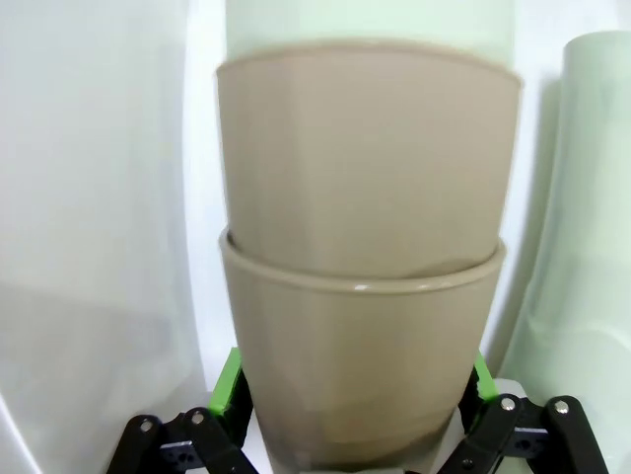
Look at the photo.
Between the surface at [562, 425] and the surface at [130, 446], how far is it? Report lengths in mm. A rough figure will do.
=> approximately 116 mm
What's the distance from my viewpoint to the surface at [130, 446]? Report lengths in mm. A rough figure will do.
=> approximately 77 mm
Looking at this photo, what's the depth of the surface at [562, 425]? Report lengths in mm. A rough figure will do.
=> approximately 70 mm
Estimate the distance between the camera and the surface at [567, 433]. Report lengths in mm. A rough figure will do.
=> approximately 67 mm
Looking at this photo, what's the depth of the surface at [527, 424]? Report lengths in mm. A rough figure will do.
=> approximately 79 mm
Check whether the distance from the camera to the surface at [525, 433] is below 50 mm.
=> no
